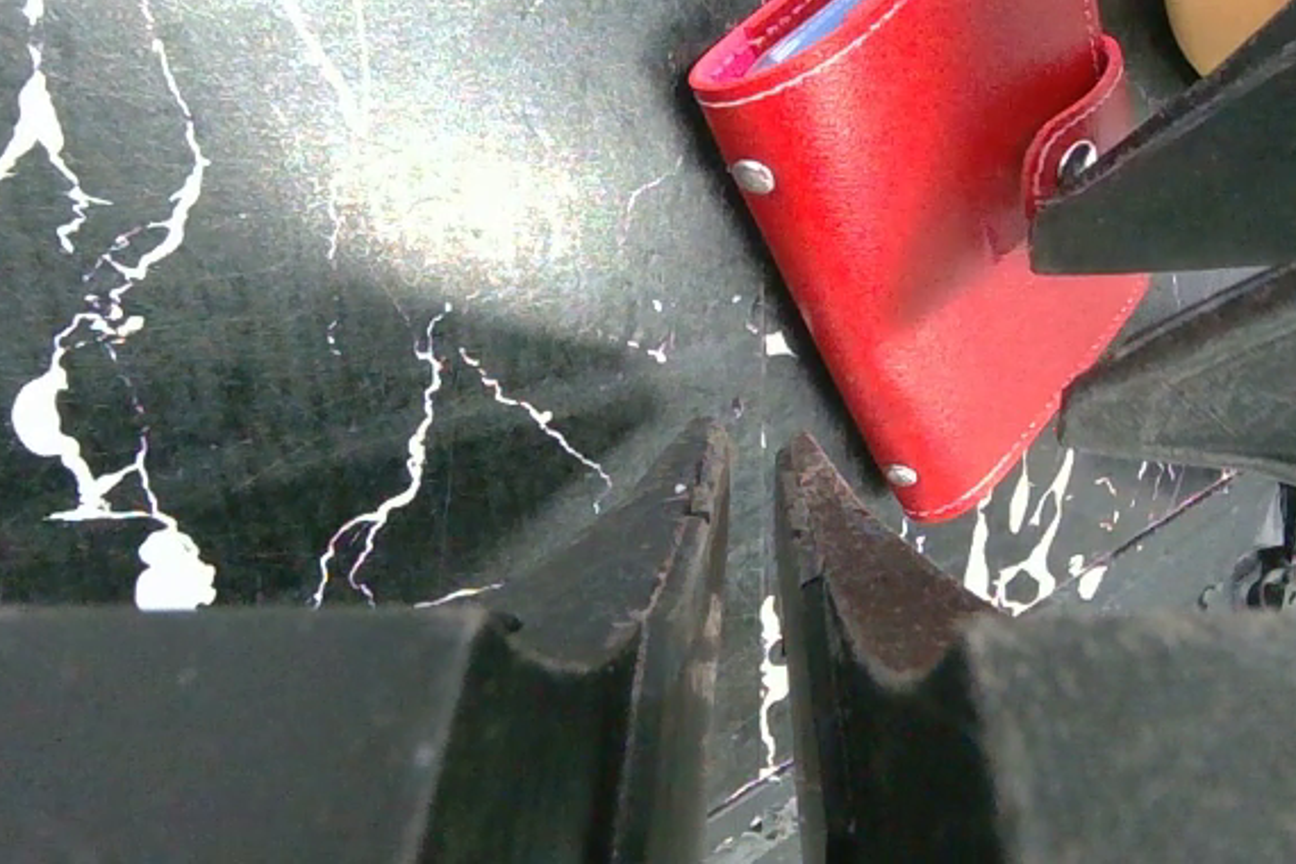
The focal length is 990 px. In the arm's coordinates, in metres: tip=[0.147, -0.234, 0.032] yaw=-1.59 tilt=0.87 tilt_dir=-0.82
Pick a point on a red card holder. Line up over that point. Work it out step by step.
Red card holder: pixel (896, 137)
Where the gripper would land: (672, 407)
Gap right in the image ≈ 0.030 m
Gap up in the image ≈ 0.045 m
Image right, in the arm's axes = (cos(yaw), sin(yaw)) = (cos(-1.59), sin(-1.59)) = (-0.019, -1.000)
Image up, in the arm's axes = (-sin(yaw), cos(yaw)) = (1.000, -0.019)
Move = gap right * image right + gap up * image up = 0.030 * (-0.019, -1.000) + 0.045 * (1.000, -0.019) = (0.044, -0.031) m
Goal = tip + move = (0.147, -0.234) + (0.044, -0.031) = (0.191, -0.265) m
Length of the move = sqrt(0.044^2 + (-0.031)^2) = 0.054 m
Lined up already (within 0.02 m)? 0.054 >= 0.02, so no
